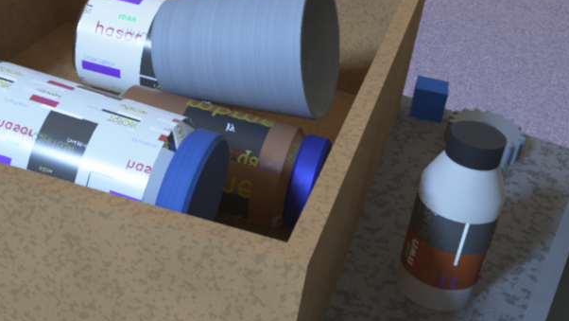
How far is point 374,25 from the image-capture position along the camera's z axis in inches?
26.33

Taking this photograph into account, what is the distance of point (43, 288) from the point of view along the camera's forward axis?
34.3cm

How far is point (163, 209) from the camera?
32.1 centimetres

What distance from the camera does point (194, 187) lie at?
1.271 ft

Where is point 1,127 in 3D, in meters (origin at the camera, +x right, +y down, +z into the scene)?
(-0.128, -0.015, 0.396)

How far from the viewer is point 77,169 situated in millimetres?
389

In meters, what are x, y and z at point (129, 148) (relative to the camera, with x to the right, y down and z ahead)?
(-0.069, -0.005, 0.390)

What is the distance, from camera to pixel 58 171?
1.282 ft

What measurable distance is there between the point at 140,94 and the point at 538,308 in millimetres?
260

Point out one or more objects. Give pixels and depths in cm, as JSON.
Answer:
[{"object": "cube", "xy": [429, 98], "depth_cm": 67.8}, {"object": "bottle", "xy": [454, 219], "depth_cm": 45.5}, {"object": "cup", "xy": [252, 46], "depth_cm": 48.7}]

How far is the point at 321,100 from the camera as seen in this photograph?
54.2 centimetres

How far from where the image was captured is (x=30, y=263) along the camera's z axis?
13.33 inches
